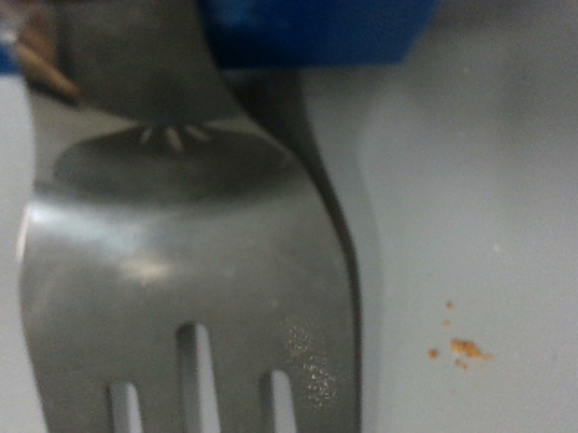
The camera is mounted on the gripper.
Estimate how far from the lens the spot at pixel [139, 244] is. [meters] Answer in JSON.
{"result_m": 0.075}

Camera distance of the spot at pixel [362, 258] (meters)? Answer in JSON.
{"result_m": 0.074}

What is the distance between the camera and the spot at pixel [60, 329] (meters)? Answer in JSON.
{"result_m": 0.078}

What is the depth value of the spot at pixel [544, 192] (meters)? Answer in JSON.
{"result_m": 0.071}

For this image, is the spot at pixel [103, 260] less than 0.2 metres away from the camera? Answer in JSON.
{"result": true}

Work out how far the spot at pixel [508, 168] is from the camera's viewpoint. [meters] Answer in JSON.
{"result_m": 0.070}

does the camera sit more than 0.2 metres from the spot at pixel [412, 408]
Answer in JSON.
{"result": false}

